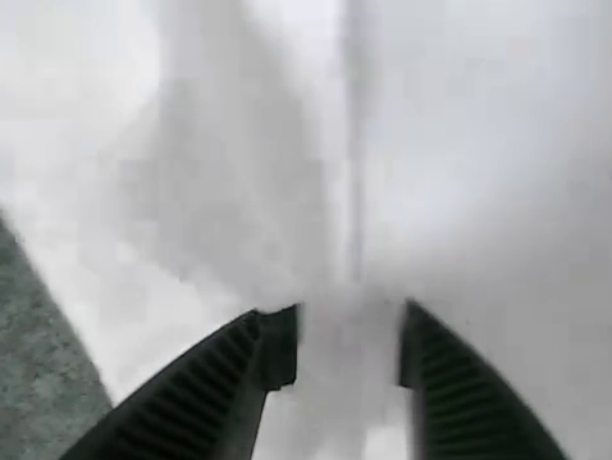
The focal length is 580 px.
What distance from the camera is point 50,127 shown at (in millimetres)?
120

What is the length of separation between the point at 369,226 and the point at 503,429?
53 mm

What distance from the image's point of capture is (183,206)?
0.416ft

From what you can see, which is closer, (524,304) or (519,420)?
(519,420)

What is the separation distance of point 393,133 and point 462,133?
1.5 centimetres

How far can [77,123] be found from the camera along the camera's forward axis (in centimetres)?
11.9

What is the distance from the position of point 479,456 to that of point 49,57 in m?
0.107

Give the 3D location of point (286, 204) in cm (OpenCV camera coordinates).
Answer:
(-0.4, -0.6, 12.8)

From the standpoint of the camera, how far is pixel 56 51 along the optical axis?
0.116m

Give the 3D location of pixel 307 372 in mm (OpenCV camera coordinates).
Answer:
(1, 35, 141)

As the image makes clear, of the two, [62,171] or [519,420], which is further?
[62,171]

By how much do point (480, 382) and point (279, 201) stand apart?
5.6cm

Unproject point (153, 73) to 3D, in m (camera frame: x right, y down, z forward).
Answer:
(-0.030, -0.031, 0.117)

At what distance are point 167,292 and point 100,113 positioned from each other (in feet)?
0.136

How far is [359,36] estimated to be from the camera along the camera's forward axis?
0.113 meters

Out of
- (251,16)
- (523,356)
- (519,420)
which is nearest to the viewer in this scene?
(519,420)

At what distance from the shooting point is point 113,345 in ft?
0.459

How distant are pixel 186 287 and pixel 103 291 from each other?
0.060 feet

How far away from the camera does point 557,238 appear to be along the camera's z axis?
12.7cm

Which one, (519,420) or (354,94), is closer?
(519,420)

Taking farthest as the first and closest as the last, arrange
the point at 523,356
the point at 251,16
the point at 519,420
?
the point at 523,356, the point at 251,16, the point at 519,420

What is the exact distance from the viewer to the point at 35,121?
0.390 feet

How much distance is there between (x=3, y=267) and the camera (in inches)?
5.36
